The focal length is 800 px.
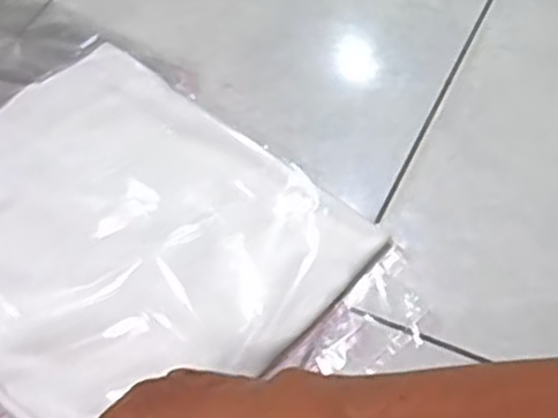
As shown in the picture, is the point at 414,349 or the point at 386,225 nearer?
the point at 414,349

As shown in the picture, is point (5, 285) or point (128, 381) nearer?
point (128, 381)

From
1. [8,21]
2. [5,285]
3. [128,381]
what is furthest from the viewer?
[8,21]

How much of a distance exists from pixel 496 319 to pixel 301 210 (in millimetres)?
172

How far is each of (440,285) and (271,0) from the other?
1.162ft

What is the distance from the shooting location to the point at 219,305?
576mm

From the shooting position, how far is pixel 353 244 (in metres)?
0.606

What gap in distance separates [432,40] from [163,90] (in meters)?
0.257

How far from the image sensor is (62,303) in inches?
23.31

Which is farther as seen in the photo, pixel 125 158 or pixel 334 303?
pixel 125 158

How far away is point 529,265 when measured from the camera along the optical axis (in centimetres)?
59.8

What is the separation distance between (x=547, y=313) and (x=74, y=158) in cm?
39.3

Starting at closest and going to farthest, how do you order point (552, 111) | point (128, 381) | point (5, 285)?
point (128, 381) < point (5, 285) < point (552, 111)

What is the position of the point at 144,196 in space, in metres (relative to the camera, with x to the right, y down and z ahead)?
(-0.106, -0.010, 0.640)

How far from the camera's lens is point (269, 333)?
56.0 centimetres

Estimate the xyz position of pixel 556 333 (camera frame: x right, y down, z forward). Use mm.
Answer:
(203, 91, 567)

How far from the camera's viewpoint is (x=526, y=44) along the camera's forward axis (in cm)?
74.0

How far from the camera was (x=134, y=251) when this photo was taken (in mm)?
613

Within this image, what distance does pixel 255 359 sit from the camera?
553 millimetres

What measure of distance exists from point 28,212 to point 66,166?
50 millimetres

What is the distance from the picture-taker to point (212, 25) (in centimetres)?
77.4

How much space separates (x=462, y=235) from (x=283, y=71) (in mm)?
239

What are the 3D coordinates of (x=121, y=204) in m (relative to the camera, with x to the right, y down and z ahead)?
(-0.123, -0.003, 0.637)
